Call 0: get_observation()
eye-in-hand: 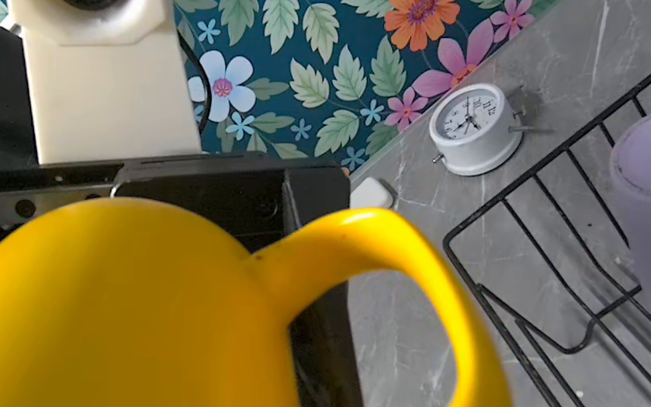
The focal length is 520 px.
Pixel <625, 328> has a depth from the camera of 39 cm.
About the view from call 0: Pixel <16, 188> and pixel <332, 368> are 11 cm apart.
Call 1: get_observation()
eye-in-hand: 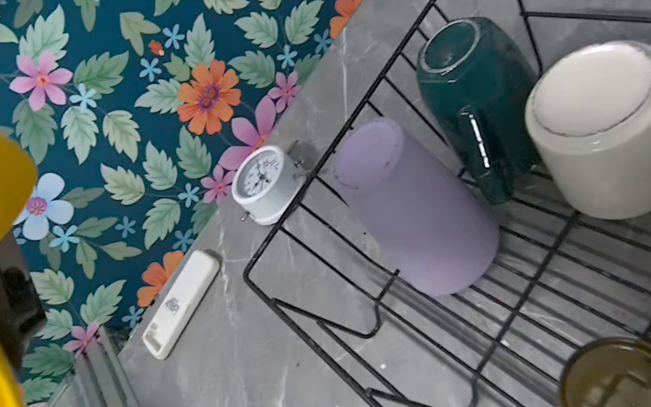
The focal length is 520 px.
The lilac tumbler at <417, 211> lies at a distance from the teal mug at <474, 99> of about 9 cm.
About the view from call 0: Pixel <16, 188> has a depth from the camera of 16 cm.
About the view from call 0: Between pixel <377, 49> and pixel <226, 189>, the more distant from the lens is pixel <377, 49>.
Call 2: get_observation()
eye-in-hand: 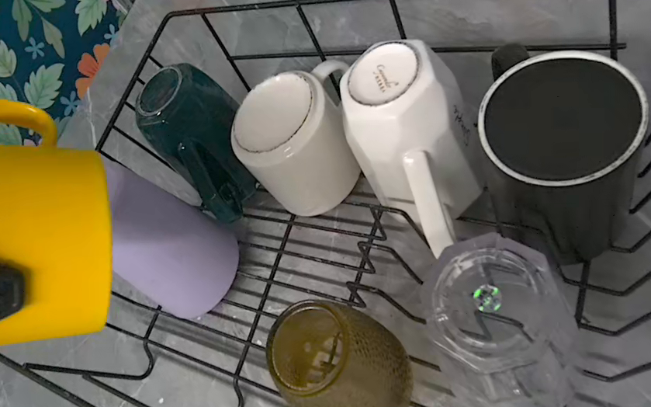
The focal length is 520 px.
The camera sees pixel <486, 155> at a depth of 29 cm.
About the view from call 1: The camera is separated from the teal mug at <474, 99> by 38 cm.
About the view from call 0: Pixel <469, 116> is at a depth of 56 cm.
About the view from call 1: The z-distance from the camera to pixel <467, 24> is 39 cm.
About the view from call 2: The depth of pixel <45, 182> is 20 cm.
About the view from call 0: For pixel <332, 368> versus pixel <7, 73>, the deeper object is pixel <7, 73>.
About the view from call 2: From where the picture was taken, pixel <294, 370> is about 28 cm away.
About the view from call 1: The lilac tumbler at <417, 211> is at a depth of 36 cm.
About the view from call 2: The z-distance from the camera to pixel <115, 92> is 71 cm.
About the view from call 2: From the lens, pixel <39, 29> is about 76 cm away.
